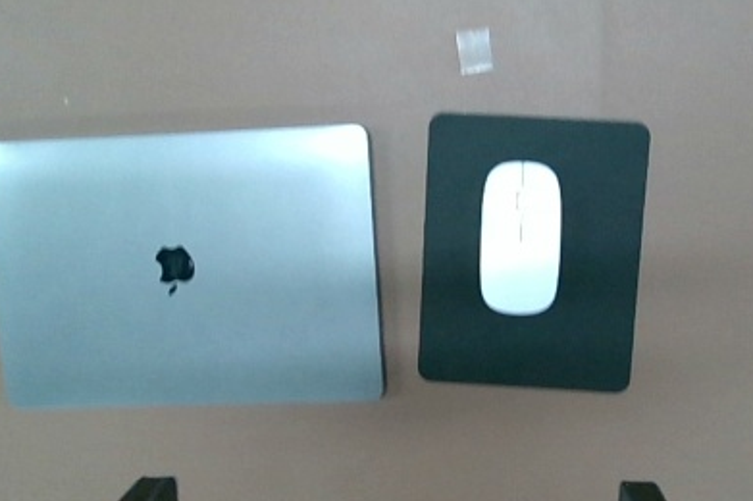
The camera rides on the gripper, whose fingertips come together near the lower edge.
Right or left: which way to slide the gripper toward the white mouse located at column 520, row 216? Right.
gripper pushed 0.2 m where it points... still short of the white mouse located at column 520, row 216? Yes.
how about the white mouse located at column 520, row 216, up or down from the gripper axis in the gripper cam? Up.
